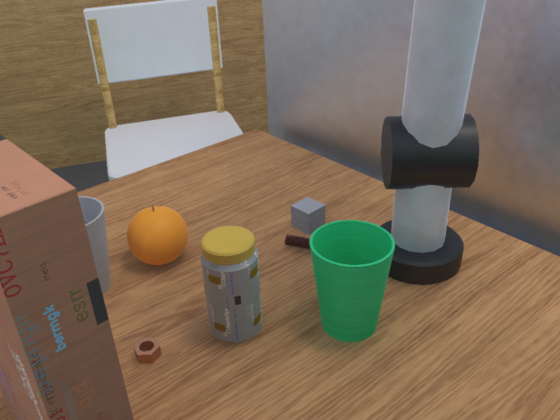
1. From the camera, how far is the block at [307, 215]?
794 mm.
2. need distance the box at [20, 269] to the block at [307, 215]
523 mm.
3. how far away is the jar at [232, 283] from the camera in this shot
575 mm.
